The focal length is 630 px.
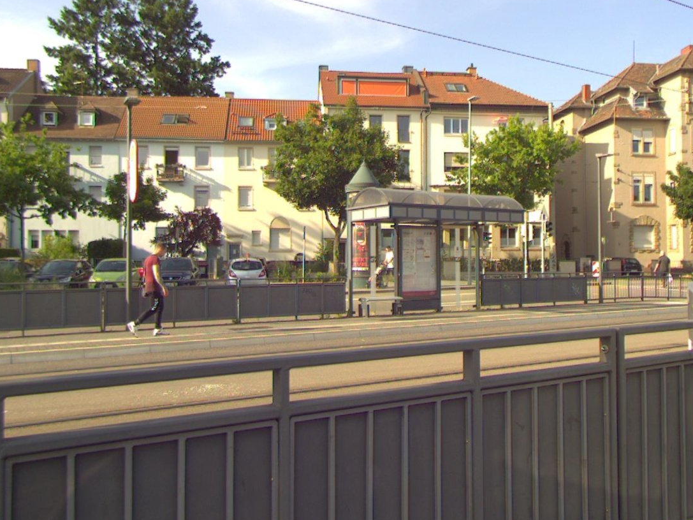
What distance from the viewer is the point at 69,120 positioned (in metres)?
47.4

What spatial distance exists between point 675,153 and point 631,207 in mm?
5145

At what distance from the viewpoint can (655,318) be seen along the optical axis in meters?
2.62

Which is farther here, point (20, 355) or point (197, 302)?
point (197, 302)

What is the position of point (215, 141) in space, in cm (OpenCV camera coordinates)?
(-1007, -874, 4786)

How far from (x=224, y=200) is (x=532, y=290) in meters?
33.1

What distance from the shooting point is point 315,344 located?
1088 centimetres

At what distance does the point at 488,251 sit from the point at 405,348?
38.9 metres

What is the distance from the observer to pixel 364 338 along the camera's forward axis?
1181 cm

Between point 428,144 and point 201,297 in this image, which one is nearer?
point 201,297

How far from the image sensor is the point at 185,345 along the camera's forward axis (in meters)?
10.5

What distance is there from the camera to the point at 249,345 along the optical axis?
10.7 metres

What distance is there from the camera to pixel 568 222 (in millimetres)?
56394

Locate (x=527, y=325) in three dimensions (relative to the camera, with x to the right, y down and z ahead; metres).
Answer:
(3.89, 1.35, 13.50)

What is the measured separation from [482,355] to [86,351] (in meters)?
6.08

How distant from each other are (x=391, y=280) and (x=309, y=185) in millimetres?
22473

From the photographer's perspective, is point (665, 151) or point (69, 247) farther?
point (665, 151)

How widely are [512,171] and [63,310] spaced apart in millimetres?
32053

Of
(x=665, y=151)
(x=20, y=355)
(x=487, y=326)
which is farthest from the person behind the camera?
(x=665, y=151)

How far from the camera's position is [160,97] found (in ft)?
167

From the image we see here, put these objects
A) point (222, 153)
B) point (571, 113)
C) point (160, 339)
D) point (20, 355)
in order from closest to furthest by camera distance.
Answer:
point (20, 355), point (160, 339), point (222, 153), point (571, 113)

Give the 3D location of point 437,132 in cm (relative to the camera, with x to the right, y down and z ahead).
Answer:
(720, -972, 4955)

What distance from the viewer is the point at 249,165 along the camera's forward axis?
48.1 metres
